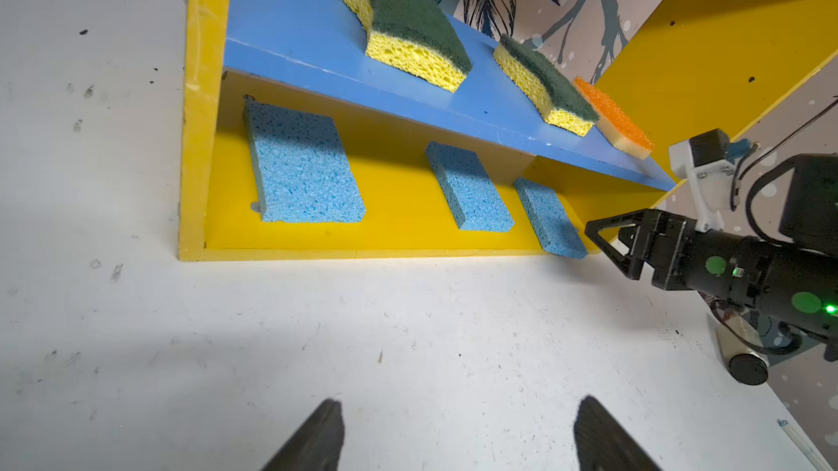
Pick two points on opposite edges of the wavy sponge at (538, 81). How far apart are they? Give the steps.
Real size: about 12.1 cm
Opposite edges: (500, 39), (586, 133)
Size in pixels = sqrt((586 - 500)^2 + (133 - 39)^2) = 127 px
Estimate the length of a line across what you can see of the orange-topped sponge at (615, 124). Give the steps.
Real size: about 12.6 cm
Opposite edges: (574, 80), (645, 157)
Size in pixels = sqrt((645 - 574)^2 + (157 - 80)^2) = 105 px
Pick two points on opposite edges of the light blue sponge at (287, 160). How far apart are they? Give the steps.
Real size: about 7.8 cm
Opposite edges: (253, 167), (344, 151)
Size in pixels = sqrt((344 - 253)^2 + (167 - 151)^2) = 92 px
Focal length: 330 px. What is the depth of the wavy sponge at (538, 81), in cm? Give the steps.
Distance = focal length * real size / size in pixels = 330 * 12.1 / 127 = 31.4 cm
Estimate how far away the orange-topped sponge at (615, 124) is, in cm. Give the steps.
Distance = focal length * real size / size in pixels = 330 * 12.6 / 105 = 39.6 cm
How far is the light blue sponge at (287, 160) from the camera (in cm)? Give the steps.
Distance = focal length * real size / size in pixels = 330 * 7.8 / 92 = 28.0 cm
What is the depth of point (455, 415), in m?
0.239
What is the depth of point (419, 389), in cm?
23.6
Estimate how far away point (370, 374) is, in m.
0.225
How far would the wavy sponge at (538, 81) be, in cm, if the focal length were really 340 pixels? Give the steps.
Distance = focal length * real size / size in pixels = 340 * 12.1 / 127 = 32.4 cm
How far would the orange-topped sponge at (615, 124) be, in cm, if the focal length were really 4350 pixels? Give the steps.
Distance = focal length * real size / size in pixels = 4350 * 12.6 / 105 = 522.0 cm
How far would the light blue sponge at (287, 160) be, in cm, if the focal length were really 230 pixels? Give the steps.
Distance = focal length * real size / size in pixels = 230 * 7.8 / 92 = 19.5 cm
